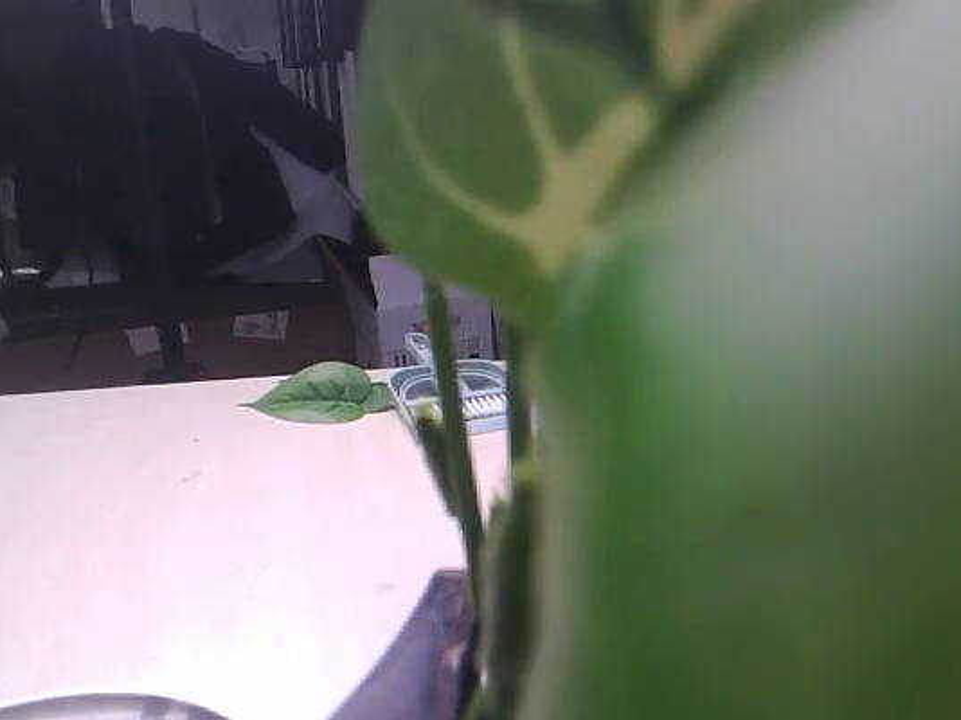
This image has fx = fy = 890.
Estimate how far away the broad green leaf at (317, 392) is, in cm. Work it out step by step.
Physical span ≈ 8.8 cm
Opposite edges: (269, 392), (373, 392)
Apparent span = 373 − 269 = 104 px
Distance from the camera = focal length × physical span / apparent span = 890 × 8.8 / 104 = 75.3 cm
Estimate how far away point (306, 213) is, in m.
2.068
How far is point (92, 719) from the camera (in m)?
0.354
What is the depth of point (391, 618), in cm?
43.6
